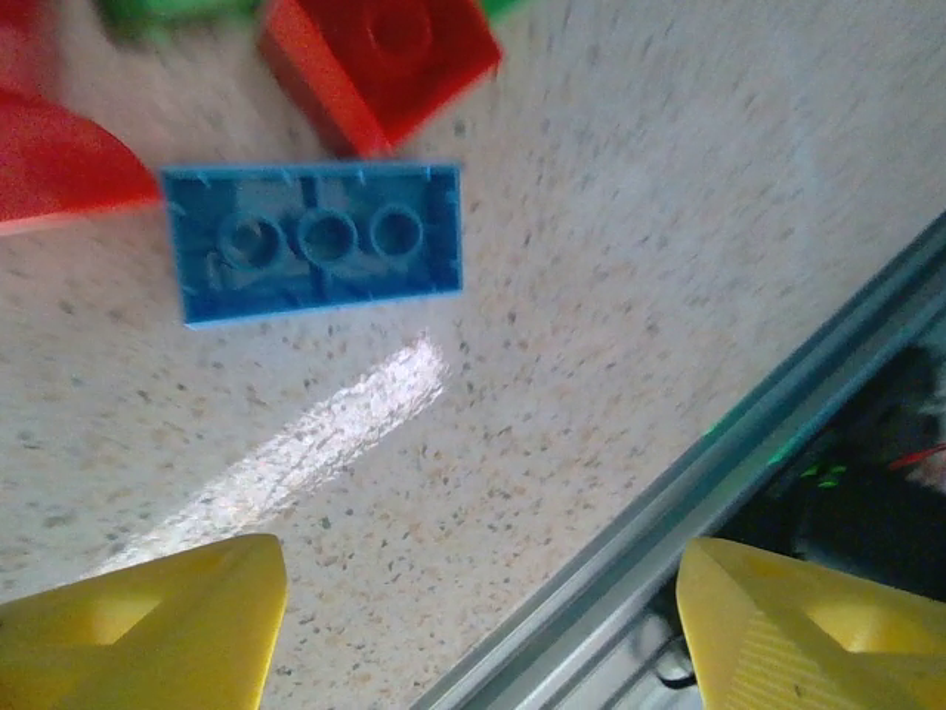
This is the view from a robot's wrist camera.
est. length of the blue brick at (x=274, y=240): 6.2 centimeters.
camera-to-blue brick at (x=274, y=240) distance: 12.3 centimeters.
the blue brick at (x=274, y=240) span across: 3.0 centimeters.
